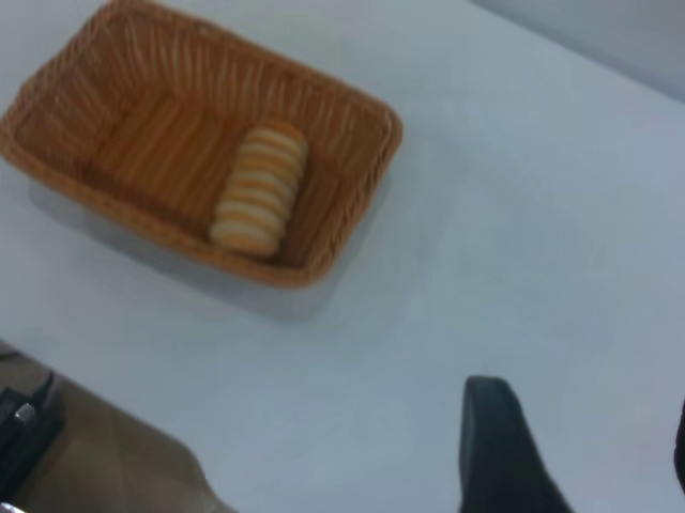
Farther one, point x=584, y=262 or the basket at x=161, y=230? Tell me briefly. My answer is point x=584, y=262.
